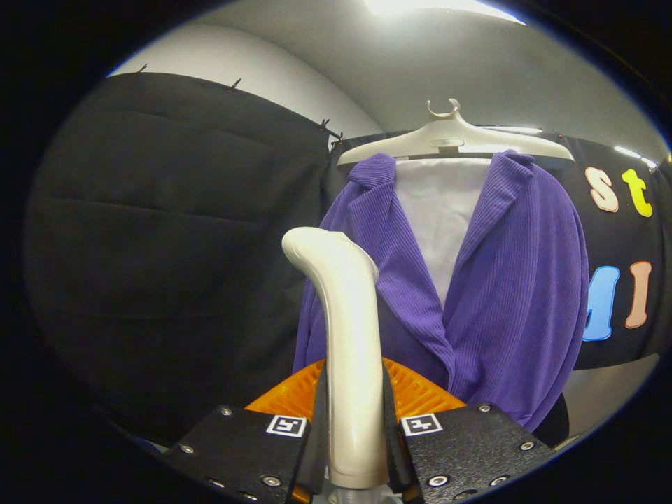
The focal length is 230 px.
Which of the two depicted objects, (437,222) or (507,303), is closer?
(507,303)

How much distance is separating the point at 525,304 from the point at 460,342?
0.07 metres

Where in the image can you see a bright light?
(430, 1)

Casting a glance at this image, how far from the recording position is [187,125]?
58.3cm

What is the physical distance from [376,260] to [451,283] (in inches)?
3.08

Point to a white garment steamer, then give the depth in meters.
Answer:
(346,329), 0.118 meters

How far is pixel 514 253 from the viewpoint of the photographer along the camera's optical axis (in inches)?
6.59

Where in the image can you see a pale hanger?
[455, 138]

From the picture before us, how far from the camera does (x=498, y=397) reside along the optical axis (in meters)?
0.13

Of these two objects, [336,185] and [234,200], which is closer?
[234,200]

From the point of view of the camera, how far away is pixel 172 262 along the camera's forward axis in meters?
0.57

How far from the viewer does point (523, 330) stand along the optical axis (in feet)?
0.46

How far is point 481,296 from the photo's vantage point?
0.588 feet

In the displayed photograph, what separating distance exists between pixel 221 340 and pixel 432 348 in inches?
29.30

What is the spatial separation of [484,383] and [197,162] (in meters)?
0.93

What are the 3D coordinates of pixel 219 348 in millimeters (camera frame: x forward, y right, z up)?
(664, -418, -379)

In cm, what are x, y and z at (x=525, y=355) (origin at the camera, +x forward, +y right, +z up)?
(13.7, 17.6, -11.0)

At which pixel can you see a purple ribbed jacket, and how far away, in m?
(500, 294), 0.168 m

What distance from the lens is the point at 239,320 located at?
73.0 cm

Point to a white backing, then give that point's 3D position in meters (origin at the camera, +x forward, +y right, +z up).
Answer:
(441, 217), at (0.238, 0.118, 0.046)

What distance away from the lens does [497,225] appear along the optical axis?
7.13 inches

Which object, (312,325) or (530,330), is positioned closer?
(530,330)
